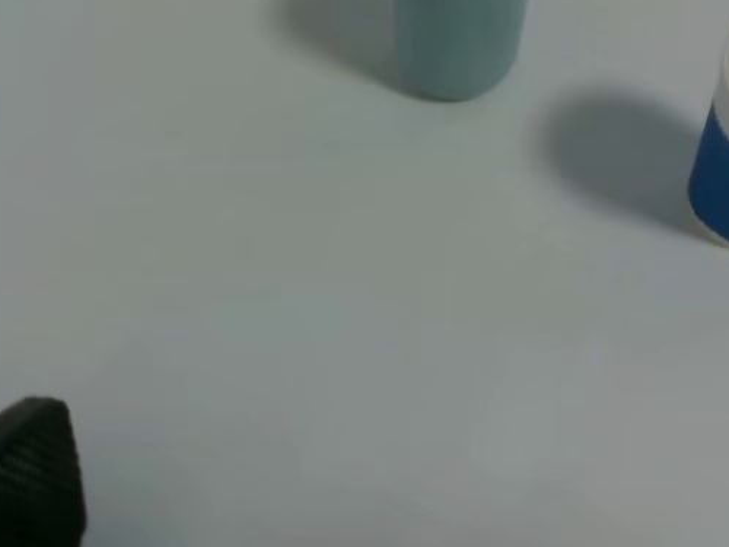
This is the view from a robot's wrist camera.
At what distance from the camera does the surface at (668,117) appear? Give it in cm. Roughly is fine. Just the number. 43
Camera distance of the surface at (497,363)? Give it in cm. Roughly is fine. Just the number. 37
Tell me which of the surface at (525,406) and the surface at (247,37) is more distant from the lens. surface at (247,37)
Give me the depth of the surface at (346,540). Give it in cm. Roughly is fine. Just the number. 33
